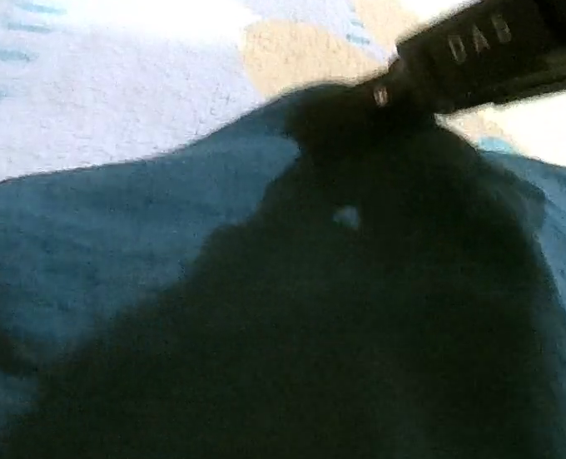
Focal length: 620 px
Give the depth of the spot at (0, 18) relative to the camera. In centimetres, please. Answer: 24.0 cm
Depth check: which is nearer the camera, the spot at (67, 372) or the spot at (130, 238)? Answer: The spot at (67, 372)
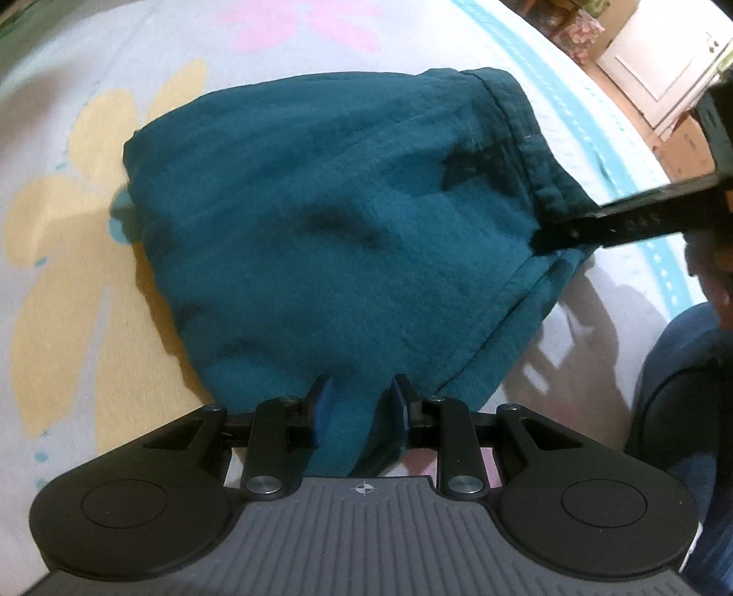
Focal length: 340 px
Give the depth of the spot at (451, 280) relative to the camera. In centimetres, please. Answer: 17.0 cm
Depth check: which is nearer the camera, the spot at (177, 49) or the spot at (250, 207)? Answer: The spot at (250, 207)
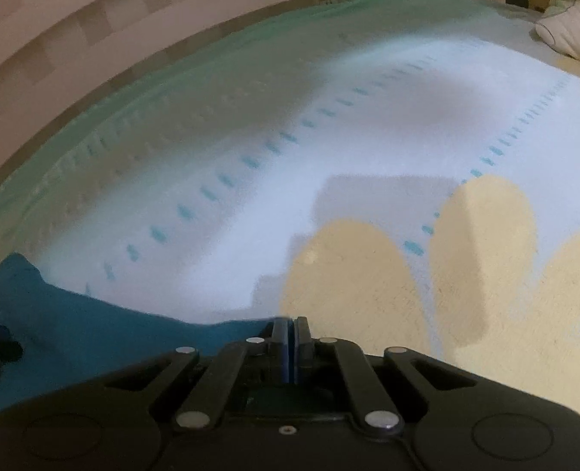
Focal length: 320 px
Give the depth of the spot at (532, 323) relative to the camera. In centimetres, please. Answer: 11.9 cm
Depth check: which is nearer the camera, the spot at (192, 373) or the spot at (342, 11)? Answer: The spot at (192, 373)
